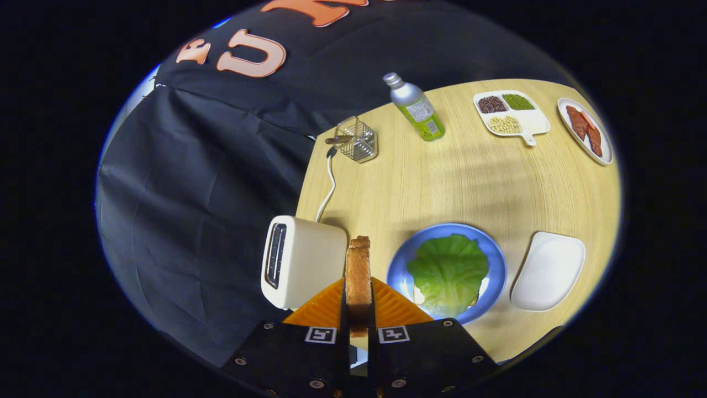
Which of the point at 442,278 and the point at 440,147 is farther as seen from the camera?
the point at 440,147

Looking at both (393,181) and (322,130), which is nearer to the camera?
(393,181)

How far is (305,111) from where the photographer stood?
0.78 metres

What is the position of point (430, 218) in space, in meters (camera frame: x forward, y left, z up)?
(0.305, -0.128, -0.024)

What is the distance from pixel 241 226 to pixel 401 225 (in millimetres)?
766

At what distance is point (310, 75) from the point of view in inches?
17.92

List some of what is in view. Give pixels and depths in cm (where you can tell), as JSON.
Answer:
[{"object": "bread slice", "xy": [418, 298], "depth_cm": 24.3}, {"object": "blue plate", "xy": [494, 265], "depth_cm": 18.2}, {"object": "white tray", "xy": [550, 271]}, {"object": "white toaster", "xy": [301, 261], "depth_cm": 30.9}, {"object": "wire basket", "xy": [359, 141]}, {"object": "green-labelled metal bottle", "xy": [417, 108], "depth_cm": 24.9}]

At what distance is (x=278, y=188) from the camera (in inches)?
36.33

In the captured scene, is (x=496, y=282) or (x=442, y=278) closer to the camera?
(x=496, y=282)

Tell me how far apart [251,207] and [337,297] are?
2.820 feet

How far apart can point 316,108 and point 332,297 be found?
898 mm

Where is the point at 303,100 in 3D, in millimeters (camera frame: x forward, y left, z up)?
(668, 253, 555)

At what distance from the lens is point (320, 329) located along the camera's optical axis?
0.214 feet

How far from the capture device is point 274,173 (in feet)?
2.97

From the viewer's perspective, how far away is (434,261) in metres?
0.25

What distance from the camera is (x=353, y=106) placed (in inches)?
25.92

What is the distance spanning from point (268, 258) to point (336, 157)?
413 millimetres

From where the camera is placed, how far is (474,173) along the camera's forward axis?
26.8 cm
